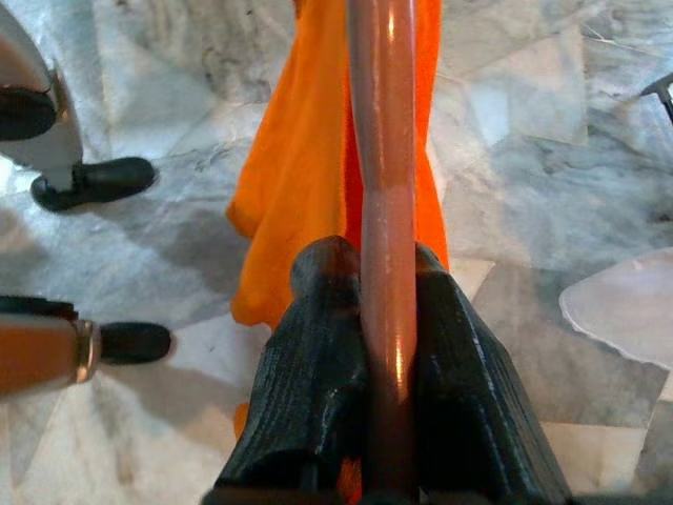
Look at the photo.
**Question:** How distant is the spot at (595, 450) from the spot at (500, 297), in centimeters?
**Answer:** 34.0 centimeters

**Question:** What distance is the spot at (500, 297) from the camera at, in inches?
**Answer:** 32.9 inches

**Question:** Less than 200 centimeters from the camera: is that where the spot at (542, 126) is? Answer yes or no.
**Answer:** yes

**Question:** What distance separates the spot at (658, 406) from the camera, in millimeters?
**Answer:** 853 millimeters

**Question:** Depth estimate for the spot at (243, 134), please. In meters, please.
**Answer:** 0.779 meters

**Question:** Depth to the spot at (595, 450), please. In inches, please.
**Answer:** 31.9 inches

